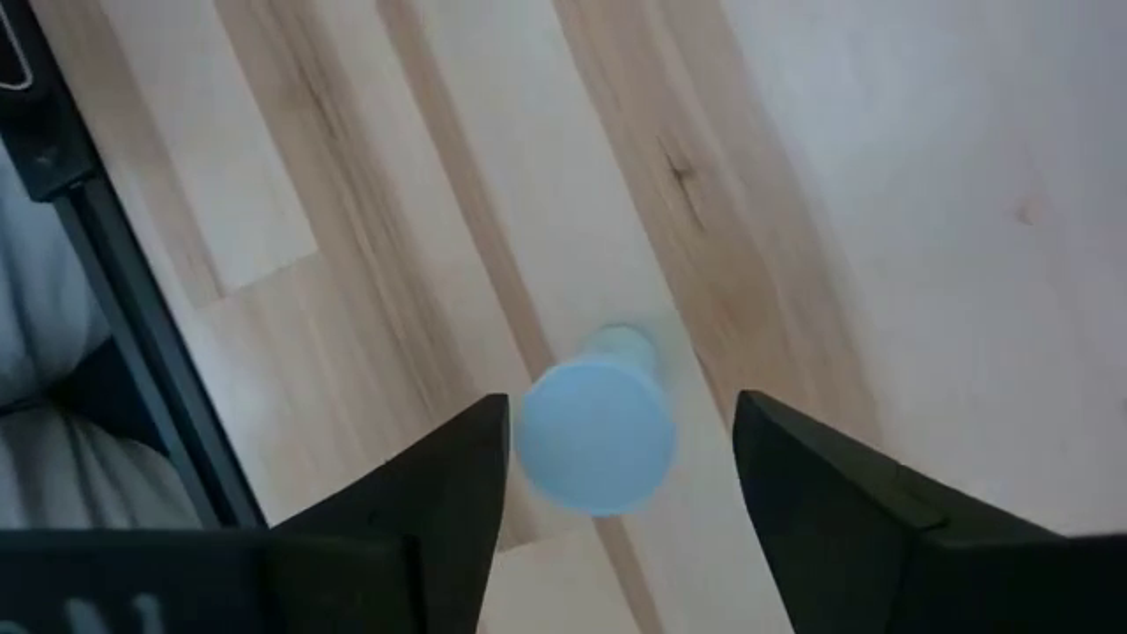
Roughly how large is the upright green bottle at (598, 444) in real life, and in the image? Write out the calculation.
Real span ≈ 2.8 cm
Edges: (575, 354), (616, 514)
Apparent span = √((616 - 575)² + (514 - 354)²) = 165 px
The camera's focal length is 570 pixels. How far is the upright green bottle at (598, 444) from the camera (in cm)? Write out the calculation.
Depth = focal length × real span / apparent span = 570 × 2.8 / 165 = 9.7 cm
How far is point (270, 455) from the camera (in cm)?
17.3
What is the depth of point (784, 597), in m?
0.086
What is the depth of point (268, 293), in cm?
16.7
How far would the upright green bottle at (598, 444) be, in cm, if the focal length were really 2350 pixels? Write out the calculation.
Depth = focal length × real span / apparent span = 2350 × 2.8 / 165 = 39.9 cm
